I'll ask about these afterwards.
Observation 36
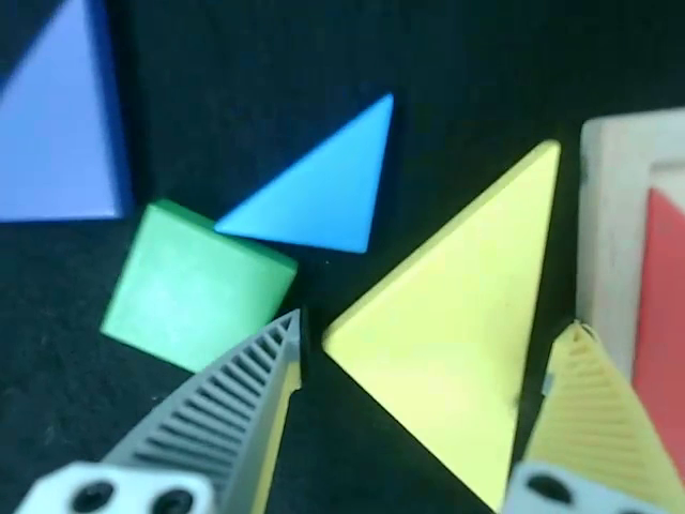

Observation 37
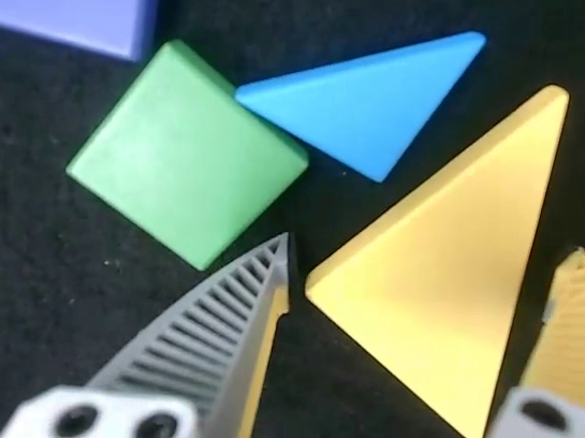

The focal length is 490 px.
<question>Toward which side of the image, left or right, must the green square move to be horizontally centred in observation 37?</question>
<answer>Right.</answer>
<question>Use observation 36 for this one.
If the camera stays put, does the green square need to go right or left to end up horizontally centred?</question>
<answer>Right.</answer>
